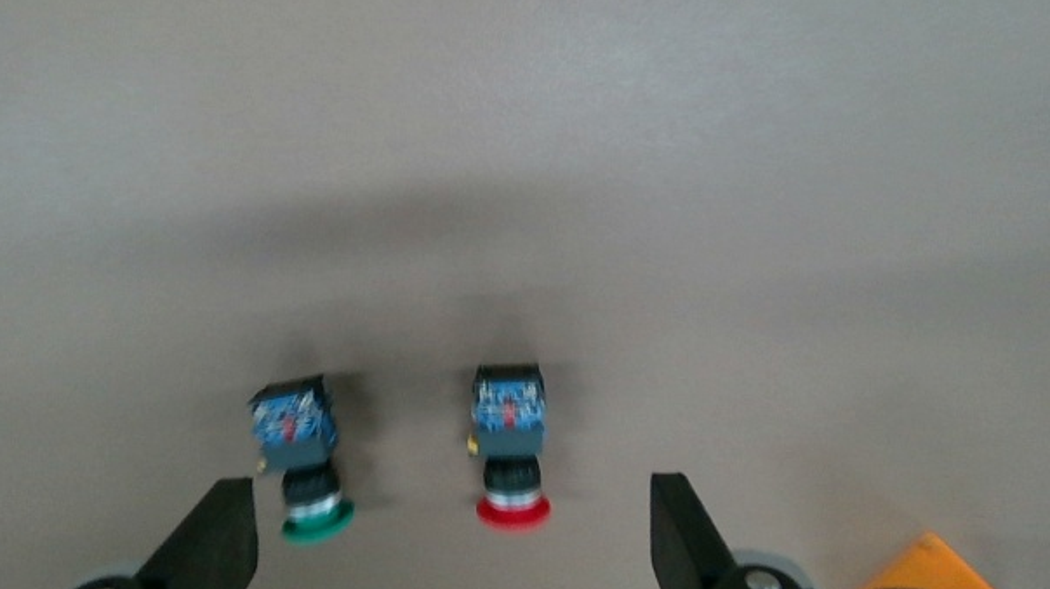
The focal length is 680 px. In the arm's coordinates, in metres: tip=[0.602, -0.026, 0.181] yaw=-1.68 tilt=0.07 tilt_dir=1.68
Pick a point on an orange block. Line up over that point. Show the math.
Orange block: at (929, 569)
Going straight down, the gripper lands at: (499, 308)
Offset right in the picture ≈ 0.220 m
Offset up in the picture ≈ -0.134 m
Picture right, in the arm's axes = (cos(yaw), sin(yaw)) = (cos(-1.68), sin(-1.68)) = (-0.109, -0.994)
Picture up, in the arm's axes = (-sin(yaw), cos(yaw)) = (0.994, -0.109)
Move = offset right * picture right + offset up * picture up = 0.220 * (-0.109, -0.994) + (-0.134) * (0.994, -0.109) = (-0.157, -0.204) m
Target = tip + move = (0.602, -0.026) + (-0.157, -0.204) = (0.445, -0.230) m
Length of the move = sqrt((-0.157)^2 + (-0.204)^2) = 0.257 m
Already lined up (within 0.02 m)? 0.257 >= 0.02, so no
